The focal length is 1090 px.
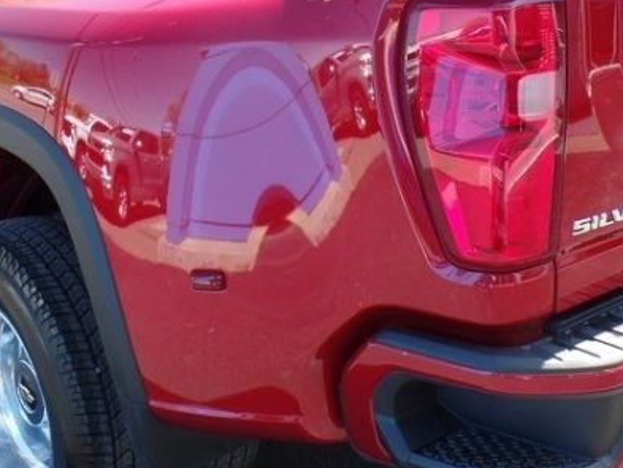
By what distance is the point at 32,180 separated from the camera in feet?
10.1

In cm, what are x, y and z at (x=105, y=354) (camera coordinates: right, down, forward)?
(-45, 26, 238)

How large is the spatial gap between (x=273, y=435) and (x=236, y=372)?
0.16 m

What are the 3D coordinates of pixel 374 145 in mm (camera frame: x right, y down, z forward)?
(109, -154, 1885)

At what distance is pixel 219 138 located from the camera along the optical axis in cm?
202

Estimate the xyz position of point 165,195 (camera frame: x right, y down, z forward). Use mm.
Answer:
(-283, -74, 2109)

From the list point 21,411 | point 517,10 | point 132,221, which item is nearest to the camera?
point 517,10

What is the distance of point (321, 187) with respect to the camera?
6.40 ft

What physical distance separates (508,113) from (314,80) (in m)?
0.34

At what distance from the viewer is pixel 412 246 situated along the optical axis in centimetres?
193

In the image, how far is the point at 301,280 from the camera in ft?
6.66

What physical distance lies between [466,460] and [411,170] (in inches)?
21.3

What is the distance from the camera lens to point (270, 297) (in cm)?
207

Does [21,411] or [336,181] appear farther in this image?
[21,411]

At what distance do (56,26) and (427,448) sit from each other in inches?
46.0

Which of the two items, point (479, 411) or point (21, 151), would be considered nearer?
point (479, 411)

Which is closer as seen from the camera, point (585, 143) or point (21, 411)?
point (585, 143)

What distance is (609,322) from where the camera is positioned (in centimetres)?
206

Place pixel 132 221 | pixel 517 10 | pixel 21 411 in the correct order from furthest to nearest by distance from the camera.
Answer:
1. pixel 21 411
2. pixel 132 221
3. pixel 517 10

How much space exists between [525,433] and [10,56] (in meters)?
1.38

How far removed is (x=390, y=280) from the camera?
77.3 inches

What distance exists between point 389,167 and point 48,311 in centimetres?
94

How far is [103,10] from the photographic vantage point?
2.23 meters
